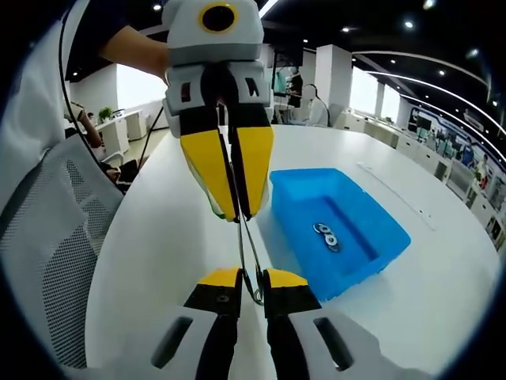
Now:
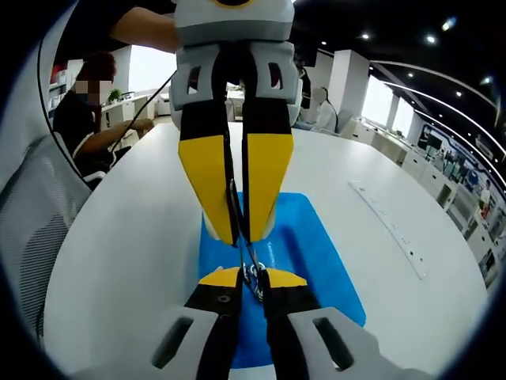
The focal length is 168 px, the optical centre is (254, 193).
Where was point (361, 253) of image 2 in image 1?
hidden
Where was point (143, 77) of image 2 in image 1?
[131, 95]
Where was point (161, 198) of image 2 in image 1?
hidden
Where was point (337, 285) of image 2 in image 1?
[382, 225]
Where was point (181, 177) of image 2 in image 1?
hidden
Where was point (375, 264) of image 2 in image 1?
[396, 219]
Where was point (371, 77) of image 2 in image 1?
[354, 68]
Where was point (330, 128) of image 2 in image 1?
[323, 123]
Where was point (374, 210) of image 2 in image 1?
[383, 183]
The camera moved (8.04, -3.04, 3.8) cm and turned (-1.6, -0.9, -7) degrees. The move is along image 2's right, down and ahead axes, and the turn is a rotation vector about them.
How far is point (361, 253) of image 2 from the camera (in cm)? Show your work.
Same point in image 1: hidden, so can't triangulate
Depth ~ 20.0 cm
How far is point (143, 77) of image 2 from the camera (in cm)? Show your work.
Same point in image 1: (131, 95)
Lens distortion: too large to triangulate
Depth ~ 280.7 cm
